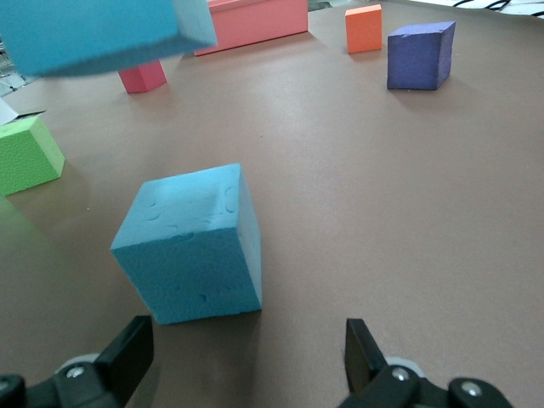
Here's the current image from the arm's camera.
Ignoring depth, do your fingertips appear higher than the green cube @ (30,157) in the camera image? No.
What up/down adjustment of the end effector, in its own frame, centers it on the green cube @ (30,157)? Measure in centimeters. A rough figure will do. Move the gripper 9 centimeters up.
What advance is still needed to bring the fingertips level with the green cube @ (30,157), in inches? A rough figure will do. 9 inches ahead.
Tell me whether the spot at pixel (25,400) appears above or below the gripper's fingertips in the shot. The spot at pixel (25,400) appears below the gripper's fingertips in the shot.
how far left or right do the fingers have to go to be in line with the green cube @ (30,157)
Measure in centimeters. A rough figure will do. About 26 centimeters to the left.
